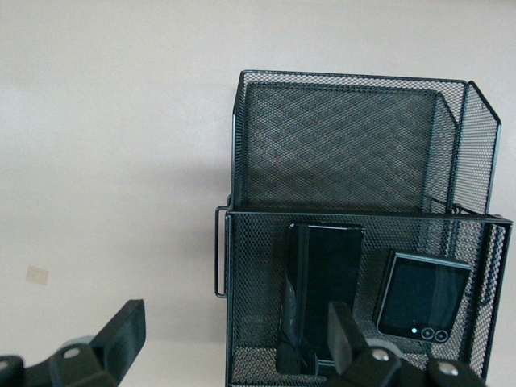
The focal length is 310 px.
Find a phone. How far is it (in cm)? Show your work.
Location: (418, 304)
Edges: (410, 338), (432, 256)
Apparent size = √((432 − 410)² + (338 − 256)²) = 85 px
Real size ≈ 8.3 cm
Depth = focal length × real size / apparent size = 310 × 8.3 / 85 = 30.3 cm
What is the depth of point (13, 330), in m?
0.453
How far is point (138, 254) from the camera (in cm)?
43.4
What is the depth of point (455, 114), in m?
0.348
